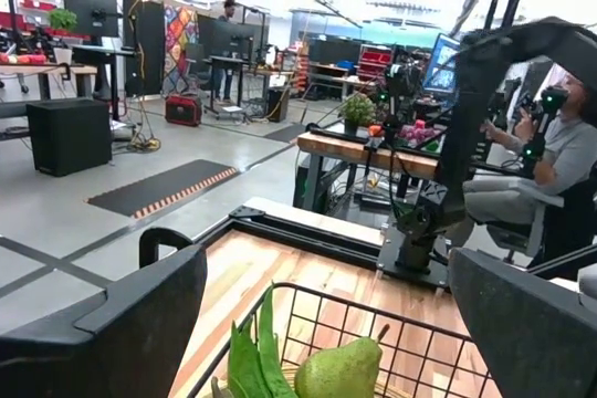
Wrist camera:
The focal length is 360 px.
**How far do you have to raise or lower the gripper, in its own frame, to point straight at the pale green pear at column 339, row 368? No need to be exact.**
Shift 8in down.

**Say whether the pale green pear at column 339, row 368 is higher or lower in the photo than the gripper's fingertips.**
The pale green pear at column 339, row 368 is lower in the photo.

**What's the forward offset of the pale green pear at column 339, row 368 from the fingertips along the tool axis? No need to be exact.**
Around 6in to go.

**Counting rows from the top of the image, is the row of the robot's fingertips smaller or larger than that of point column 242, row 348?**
The row number is smaller for the robot's fingertips.

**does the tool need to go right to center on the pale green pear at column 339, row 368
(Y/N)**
Y.

